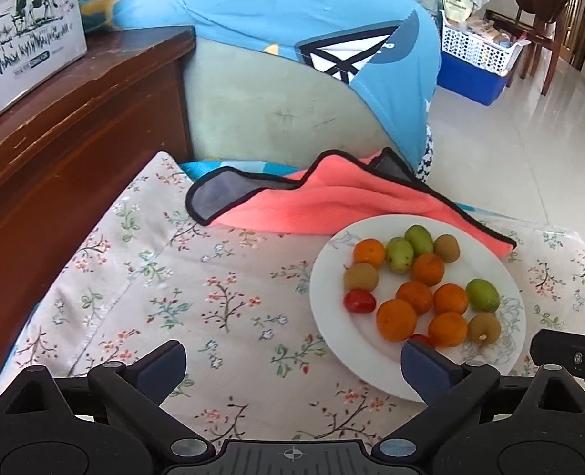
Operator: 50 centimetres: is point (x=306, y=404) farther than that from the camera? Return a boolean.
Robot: False
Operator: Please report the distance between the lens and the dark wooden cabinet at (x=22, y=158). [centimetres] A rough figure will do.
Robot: Somewhere near 21 centimetres.
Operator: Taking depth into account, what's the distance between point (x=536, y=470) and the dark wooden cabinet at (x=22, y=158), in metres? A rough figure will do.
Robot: That's roughly 0.31 metres.
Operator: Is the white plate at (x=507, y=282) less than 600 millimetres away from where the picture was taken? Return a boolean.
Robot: True
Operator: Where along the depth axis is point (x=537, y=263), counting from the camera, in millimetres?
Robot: The camera is 346 millimetres from point (x=537, y=263).
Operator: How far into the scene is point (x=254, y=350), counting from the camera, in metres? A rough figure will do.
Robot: It's 0.27 metres away.
